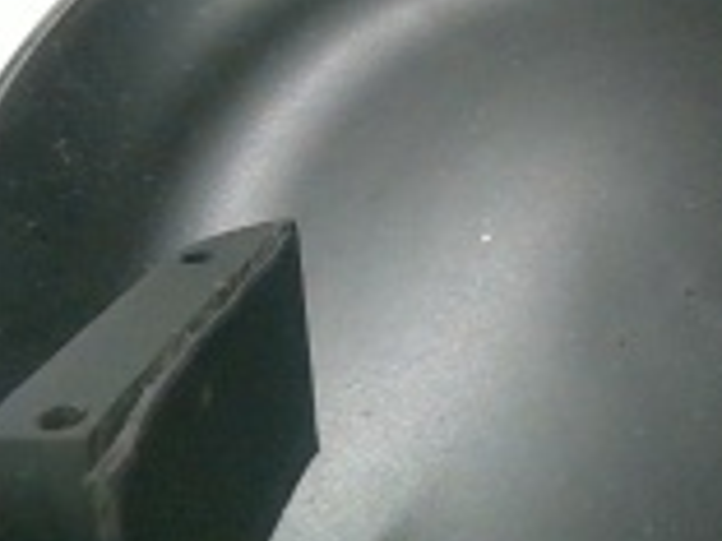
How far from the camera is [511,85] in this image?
0.555 feet

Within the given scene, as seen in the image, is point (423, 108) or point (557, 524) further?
point (423, 108)

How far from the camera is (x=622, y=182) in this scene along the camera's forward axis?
15.8 centimetres

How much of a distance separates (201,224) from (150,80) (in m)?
0.024

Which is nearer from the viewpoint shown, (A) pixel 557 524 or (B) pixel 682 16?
(A) pixel 557 524

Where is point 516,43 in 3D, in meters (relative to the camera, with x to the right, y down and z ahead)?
(0.027, -0.040, 0.173)

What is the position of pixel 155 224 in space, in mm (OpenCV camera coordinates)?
(-29, -7, 157)

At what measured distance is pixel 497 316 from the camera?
0.149 meters

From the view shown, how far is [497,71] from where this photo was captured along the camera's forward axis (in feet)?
0.560

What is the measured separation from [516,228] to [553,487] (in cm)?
4.2

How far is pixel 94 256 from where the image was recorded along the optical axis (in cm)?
15.2

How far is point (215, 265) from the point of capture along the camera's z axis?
92 millimetres

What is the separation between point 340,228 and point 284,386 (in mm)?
65

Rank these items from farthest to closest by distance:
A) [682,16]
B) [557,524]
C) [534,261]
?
[682,16] → [534,261] → [557,524]

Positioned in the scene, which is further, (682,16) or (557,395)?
(682,16)

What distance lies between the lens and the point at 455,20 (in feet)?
0.578

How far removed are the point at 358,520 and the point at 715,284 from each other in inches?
2.45

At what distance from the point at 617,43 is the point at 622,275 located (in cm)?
4.7

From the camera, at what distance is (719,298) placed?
14.6cm

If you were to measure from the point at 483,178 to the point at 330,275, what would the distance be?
29 mm

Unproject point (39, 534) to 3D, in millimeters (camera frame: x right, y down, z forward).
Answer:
(-19, 16, 70)

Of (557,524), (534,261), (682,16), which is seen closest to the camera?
(557,524)

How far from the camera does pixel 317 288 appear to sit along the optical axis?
15.4 cm
